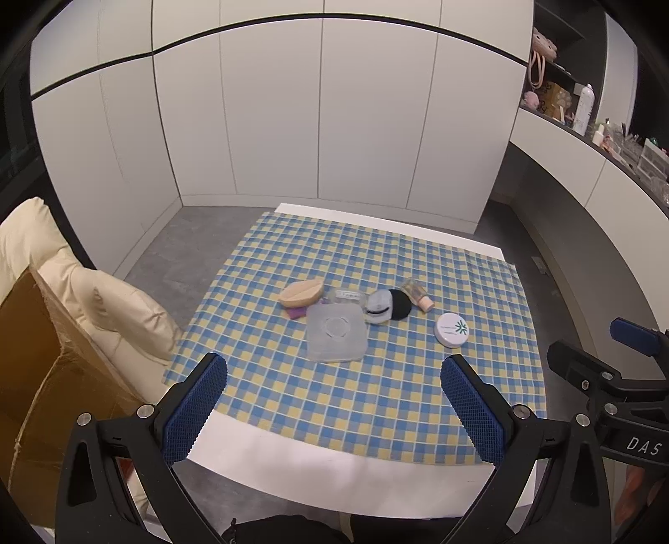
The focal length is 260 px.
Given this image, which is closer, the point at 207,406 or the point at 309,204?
the point at 207,406

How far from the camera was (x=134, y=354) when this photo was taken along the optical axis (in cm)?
35.4

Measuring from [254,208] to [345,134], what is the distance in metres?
0.665

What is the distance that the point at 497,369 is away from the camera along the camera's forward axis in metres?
0.324

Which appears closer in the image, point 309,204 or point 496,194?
point 309,204

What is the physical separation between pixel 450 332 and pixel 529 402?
0.614 feet

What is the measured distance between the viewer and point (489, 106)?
782mm

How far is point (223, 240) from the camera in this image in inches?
47.05

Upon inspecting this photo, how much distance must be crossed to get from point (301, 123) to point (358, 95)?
0.292 m

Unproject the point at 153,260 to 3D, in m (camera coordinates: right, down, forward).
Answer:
(-0.932, -0.121, 1.094)

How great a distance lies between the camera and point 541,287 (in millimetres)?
1078

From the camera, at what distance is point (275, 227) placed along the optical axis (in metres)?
0.525

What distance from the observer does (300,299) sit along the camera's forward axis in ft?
1.171

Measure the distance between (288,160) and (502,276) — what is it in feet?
3.567

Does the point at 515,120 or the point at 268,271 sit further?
the point at 515,120

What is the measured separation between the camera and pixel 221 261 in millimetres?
1099

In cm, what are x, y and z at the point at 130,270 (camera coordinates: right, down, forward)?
(-106.0, -6.8, 103.9)

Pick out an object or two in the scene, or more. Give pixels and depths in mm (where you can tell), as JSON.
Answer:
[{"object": "grey puff", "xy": [379, 308], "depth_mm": 372}, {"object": "cream armchair", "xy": [84, 293]}, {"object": "clear square lidded box", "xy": [335, 332]}, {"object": "tan sponge", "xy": [302, 292], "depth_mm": 368}, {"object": "white round compact", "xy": [452, 329], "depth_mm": 354}, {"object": "black round puff", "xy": [400, 304], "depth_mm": 386}]
